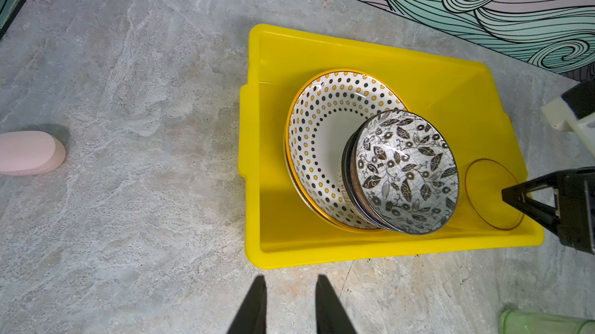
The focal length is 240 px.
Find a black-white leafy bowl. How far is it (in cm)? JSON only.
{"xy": [406, 171], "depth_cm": 28.2}
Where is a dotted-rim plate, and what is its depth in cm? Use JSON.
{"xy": [319, 121], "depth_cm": 33.1}
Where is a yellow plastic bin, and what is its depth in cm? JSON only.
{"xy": [323, 253], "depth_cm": 21.8}
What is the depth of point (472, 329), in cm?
33.8
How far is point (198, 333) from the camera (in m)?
0.257
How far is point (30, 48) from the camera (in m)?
0.297
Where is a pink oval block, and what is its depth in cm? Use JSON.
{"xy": [22, 152], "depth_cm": 24.2}
